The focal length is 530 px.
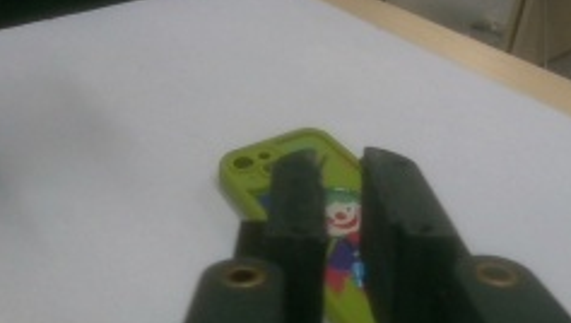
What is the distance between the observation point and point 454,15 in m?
2.225

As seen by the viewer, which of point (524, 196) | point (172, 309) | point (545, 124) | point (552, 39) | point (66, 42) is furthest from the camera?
point (552, 39)

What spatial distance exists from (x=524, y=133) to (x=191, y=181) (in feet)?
0.750

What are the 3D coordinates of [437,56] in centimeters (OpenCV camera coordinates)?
(13.3, -9.2, 45.4)

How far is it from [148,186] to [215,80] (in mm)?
132

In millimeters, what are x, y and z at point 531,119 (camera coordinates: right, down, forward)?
(178, -31, 376)

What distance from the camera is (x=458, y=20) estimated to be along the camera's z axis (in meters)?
2.178

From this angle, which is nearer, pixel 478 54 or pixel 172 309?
pixel 172 309

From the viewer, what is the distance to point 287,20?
0.510 metres

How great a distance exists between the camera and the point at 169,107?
15.04 inches

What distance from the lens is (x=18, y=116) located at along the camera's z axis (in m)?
0.366

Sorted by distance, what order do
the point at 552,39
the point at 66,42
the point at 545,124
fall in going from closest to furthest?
the point at 545,124, the point at 66,42, the point at 552,39

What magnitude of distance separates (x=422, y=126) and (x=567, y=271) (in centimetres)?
13.9

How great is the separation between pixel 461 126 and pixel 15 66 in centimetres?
35.1

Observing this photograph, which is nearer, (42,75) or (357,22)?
(42,75)

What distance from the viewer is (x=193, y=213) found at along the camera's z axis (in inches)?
11.54

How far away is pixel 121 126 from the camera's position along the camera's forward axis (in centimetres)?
36.0

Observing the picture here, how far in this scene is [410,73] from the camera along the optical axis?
42.9cm

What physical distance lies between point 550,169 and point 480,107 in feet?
0.261

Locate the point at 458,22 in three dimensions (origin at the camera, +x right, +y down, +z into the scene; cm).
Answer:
(72.2, -57.7, 216.1)

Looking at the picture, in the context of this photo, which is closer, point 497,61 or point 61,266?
point 61,266

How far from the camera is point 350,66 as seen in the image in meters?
0.438

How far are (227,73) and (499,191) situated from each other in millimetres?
226
